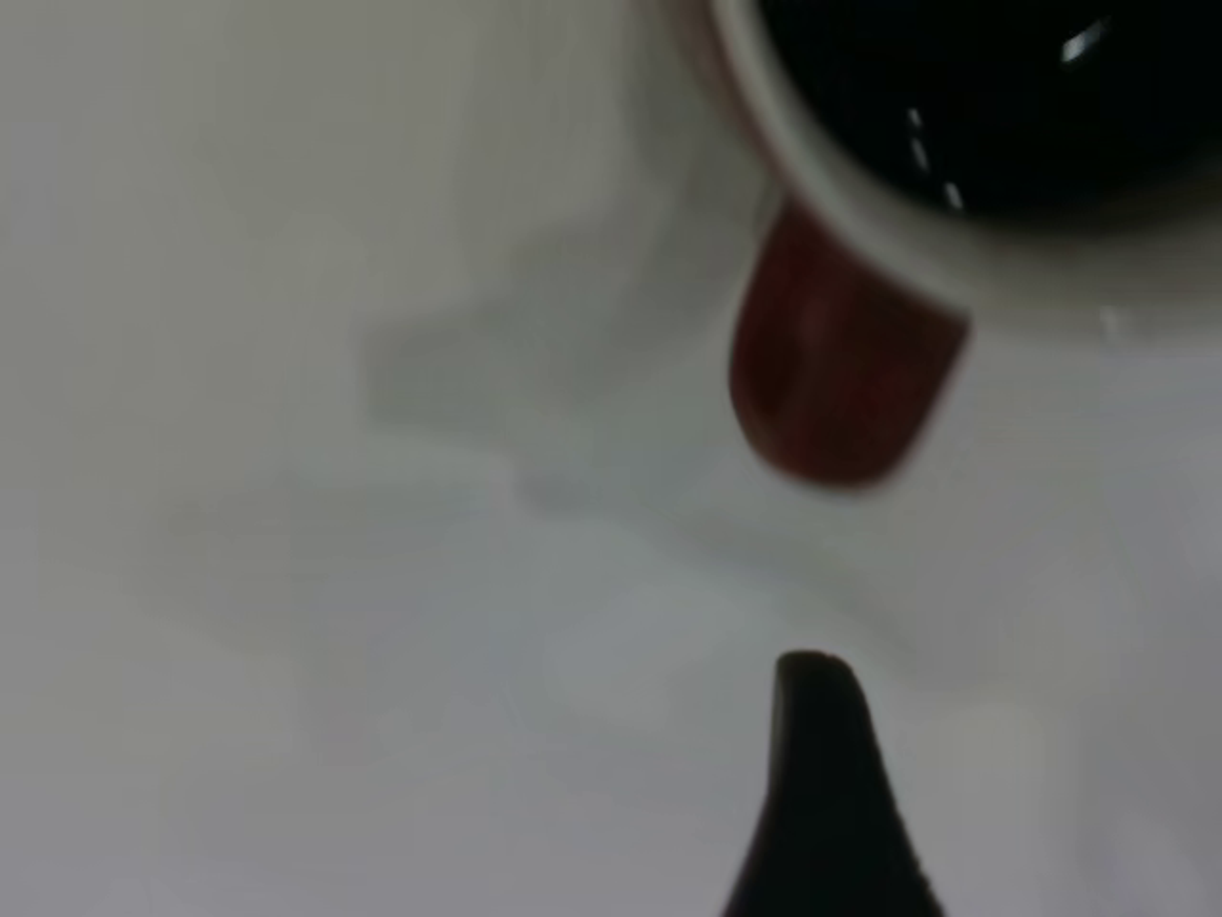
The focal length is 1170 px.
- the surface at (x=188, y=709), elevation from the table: 0.0 cm.
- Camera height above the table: 21.6 cm.
